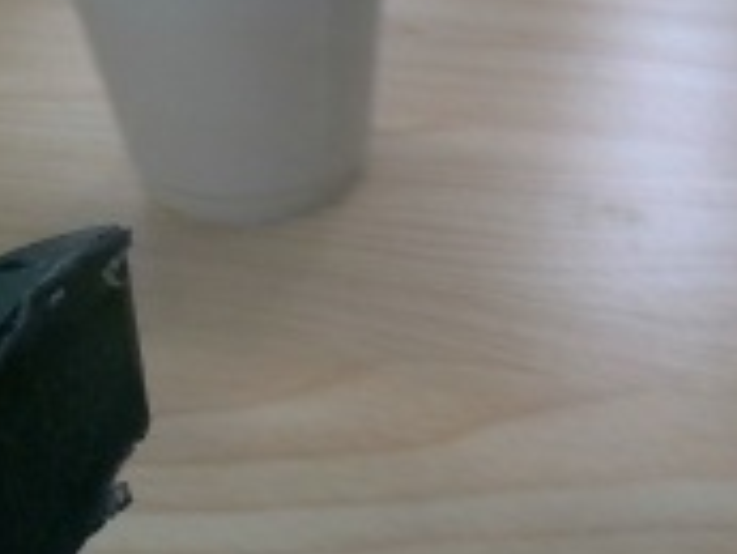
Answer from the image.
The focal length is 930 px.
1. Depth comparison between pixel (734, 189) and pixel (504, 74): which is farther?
pixel (504, 74)
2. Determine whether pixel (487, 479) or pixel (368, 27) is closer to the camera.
pixel (487, 479)
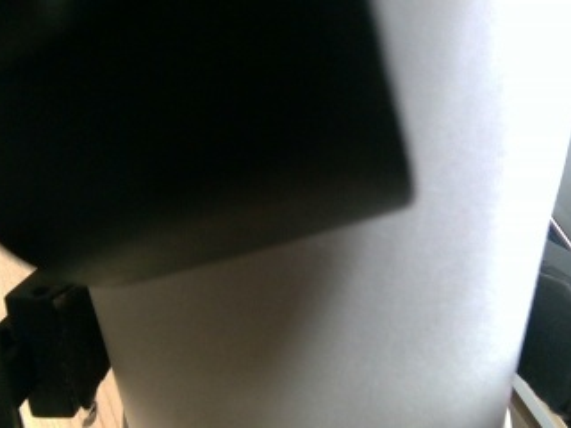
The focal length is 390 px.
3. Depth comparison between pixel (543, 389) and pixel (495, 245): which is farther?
pixel (543, 389)
